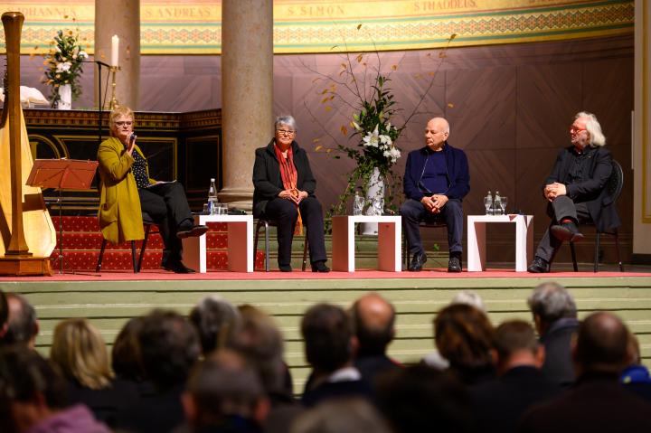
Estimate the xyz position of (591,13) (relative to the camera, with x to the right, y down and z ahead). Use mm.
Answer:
(3009, -2299, 19510)

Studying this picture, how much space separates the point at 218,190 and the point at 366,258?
248cm

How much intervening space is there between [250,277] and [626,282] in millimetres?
2598

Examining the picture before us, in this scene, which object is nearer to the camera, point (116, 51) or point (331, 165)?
point (116, 51)

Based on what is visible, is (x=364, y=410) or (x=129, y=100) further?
(x=129, y=100)

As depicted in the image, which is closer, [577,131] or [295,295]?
[295,295]

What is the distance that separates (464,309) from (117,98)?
46.5 ft

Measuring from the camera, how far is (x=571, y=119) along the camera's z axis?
2004 cm

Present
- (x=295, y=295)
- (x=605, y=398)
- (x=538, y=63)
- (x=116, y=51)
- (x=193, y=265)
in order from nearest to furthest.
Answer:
(x=605, y=398) → (x=295, y=295) → (x=193, y=265) → (x=116, y=51) → (x=538, y=63)

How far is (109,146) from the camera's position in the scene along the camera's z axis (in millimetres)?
12471

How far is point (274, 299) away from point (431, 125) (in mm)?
3538

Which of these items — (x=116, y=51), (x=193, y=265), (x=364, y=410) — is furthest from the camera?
(x=116, y=51)

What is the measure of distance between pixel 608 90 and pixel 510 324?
46.6 ft

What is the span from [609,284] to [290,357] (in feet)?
9.36

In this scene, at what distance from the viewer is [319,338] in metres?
5.20

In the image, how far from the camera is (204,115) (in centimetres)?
1804

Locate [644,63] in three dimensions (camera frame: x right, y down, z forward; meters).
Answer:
(3.06, -1.47, 16.60)

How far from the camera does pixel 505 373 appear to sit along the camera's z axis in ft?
17.5

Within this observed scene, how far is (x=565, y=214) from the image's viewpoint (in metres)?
12.8

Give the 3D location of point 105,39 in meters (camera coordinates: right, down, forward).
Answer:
(-2.48, -2.00, 19.47)

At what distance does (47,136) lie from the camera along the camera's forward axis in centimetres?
1735

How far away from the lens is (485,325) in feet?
18.2

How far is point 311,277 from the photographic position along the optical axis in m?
11.6
